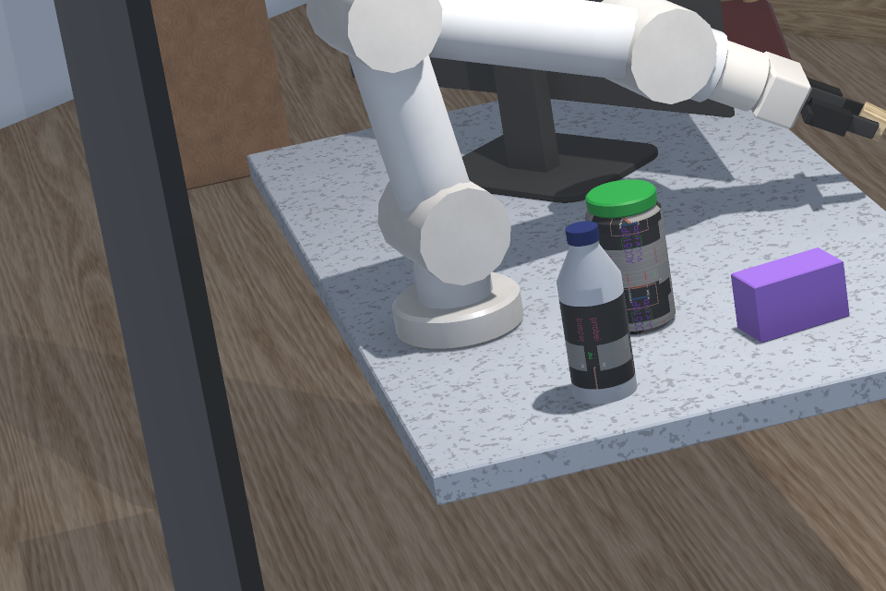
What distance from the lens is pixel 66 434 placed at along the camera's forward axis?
5033 mm

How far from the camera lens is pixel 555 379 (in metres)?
2.945

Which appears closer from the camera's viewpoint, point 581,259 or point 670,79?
point 581,259

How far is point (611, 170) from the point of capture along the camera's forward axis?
3.443 metres

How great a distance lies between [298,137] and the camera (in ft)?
20.676

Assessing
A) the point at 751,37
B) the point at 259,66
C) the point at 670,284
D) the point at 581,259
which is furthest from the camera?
the point at 259,66

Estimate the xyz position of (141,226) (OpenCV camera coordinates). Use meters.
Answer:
(-0.290, -0.066, 2.995)

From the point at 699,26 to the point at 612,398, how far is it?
0.458 m

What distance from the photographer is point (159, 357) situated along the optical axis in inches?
125.12

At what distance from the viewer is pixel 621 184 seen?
3015 mm

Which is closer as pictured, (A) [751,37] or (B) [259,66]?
(A) [751,37]

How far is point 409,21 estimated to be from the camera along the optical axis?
2933 millimetres

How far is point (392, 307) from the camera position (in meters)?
3.098

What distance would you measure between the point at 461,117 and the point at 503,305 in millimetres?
715

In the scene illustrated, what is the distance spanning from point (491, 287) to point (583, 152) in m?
0.466

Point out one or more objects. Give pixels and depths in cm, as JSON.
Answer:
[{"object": "block", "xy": [790, 295], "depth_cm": 294.4}]

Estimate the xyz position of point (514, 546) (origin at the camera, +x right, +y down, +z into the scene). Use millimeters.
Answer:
(101, 355, 4399)

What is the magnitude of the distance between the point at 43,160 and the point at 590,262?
3.719 metres
